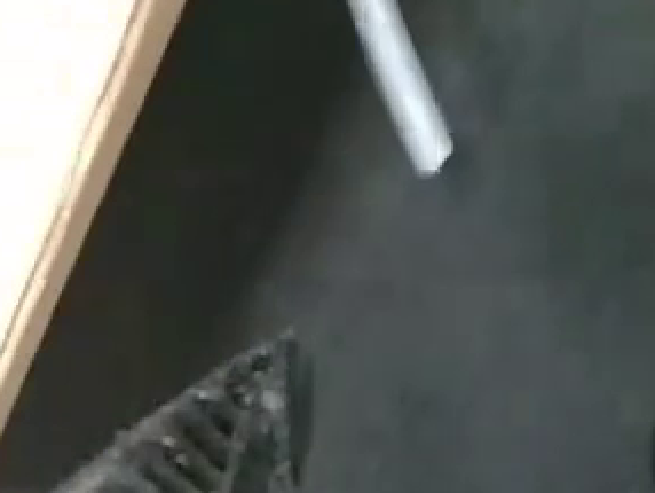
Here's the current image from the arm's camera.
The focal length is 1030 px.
What's the range from the camera to the surface at x=555, y=372? (in mm) Just the number.
Answer:
180
Quick one: depth of the surface at x=605, y=12? (in mm) Just the number.
Answer:
162
Say the depth of the surface at x=603, y=409. (in mm) Just the number.
Answer:
182
